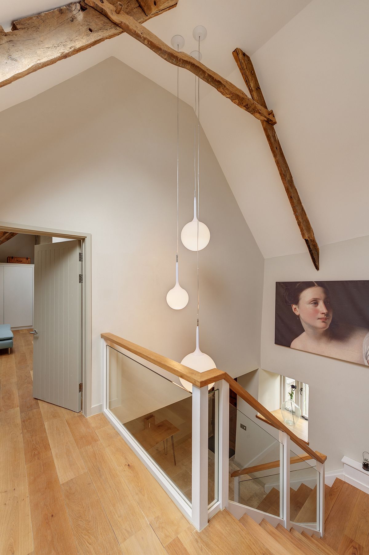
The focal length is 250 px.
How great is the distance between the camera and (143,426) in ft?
6.91

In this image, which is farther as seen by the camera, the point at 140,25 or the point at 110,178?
the point at 110,178

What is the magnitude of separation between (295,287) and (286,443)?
281 centimetres

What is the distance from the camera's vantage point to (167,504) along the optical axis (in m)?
1.64

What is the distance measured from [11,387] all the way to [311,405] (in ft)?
15.1

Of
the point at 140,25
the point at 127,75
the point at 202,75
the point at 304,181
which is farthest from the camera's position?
the point at 304,181

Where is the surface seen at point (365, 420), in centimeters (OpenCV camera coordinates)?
(262, 206, 367)

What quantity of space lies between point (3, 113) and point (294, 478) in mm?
4185

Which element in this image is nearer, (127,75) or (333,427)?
(127,75)

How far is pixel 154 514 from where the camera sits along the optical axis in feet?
5.14

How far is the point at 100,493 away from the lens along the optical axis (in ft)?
5.60

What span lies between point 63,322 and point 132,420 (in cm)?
132

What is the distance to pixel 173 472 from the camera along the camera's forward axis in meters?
1.73

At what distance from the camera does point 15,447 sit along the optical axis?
7.00ft

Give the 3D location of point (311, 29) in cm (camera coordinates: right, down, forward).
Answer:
(127, -248, 254)

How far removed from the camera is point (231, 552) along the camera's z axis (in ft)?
4.43

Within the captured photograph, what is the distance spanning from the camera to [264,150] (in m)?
3.61

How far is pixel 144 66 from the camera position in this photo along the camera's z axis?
10.0ft

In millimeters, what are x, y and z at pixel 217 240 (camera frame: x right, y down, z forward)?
(539, -609, 4168)

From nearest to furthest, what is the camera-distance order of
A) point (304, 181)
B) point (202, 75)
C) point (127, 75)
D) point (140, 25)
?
1. point (140, 25)
2. point (202, 75)
3. point (127, 75)
4. point (304, 181)

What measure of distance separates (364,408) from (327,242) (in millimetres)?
2520

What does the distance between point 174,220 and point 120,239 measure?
88cm

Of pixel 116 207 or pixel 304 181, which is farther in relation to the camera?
pixel 304 181
